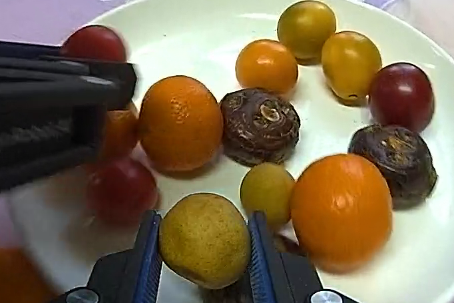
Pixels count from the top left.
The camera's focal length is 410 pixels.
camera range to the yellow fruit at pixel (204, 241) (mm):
103
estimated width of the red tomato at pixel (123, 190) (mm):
31
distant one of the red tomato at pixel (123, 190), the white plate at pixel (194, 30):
white plate
